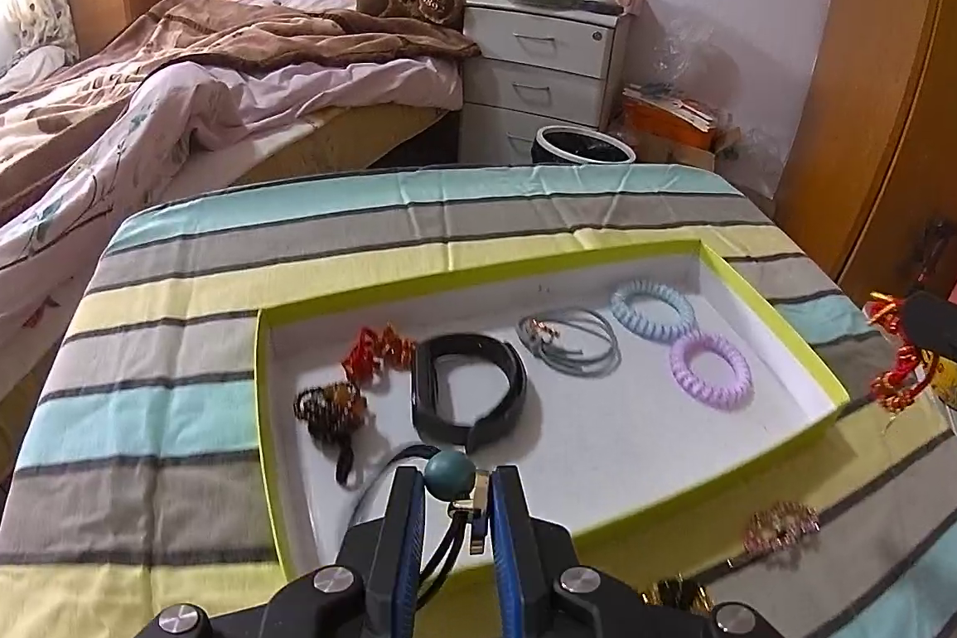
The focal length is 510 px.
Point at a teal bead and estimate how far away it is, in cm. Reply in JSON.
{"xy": [451, 475], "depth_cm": 12.1}
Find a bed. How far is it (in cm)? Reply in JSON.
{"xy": [52, 143], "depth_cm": 60.8}
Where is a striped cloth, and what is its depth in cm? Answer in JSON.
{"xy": [152, 433], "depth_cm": 21.4}
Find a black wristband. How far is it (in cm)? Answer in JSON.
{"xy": [466, 388], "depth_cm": 25.0}
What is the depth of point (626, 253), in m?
0.30
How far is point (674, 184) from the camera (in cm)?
44.1
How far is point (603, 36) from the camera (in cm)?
102.4
